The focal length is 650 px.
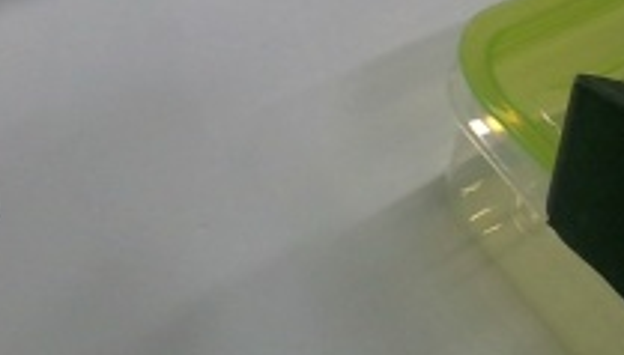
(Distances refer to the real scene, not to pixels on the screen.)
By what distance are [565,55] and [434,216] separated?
5.2 centimetres

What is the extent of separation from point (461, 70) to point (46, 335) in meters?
0.11

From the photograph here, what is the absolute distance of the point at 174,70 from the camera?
190 mm

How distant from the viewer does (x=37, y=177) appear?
0.527ft

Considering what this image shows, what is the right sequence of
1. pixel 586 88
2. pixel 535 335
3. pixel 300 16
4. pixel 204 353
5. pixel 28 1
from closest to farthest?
pixel 586 88 → pixel 204 353 → pixel 535 335 → pixel 28 1 → pixel 300 16

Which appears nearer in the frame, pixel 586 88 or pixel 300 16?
pixel 586 88

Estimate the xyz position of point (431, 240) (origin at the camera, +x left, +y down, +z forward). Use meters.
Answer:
(-0.030, 0.016, 0.176)

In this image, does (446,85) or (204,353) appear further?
(446,85)

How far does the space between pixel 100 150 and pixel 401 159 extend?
3.31 inches

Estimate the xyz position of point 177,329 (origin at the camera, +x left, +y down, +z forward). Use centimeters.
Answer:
(3.1, 3.4, 14.8)

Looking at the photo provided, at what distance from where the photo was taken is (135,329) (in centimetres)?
14.6

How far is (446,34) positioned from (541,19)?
6.6 centimetres

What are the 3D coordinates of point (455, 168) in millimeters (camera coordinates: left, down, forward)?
(-40, -3, 191)

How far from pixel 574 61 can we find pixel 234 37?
0.318 feet

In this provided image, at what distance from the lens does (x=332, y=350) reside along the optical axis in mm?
153

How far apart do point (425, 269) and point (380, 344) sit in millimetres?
24

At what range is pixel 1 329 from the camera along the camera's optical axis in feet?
0.46

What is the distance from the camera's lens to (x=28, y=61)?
0.18 m

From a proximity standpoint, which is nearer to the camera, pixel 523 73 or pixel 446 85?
pixel 523 73

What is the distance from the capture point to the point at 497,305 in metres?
0.17

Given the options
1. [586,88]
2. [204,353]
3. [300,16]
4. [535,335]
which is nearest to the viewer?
[586,88]

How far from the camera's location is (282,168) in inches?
7.02

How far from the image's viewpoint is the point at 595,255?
95mm
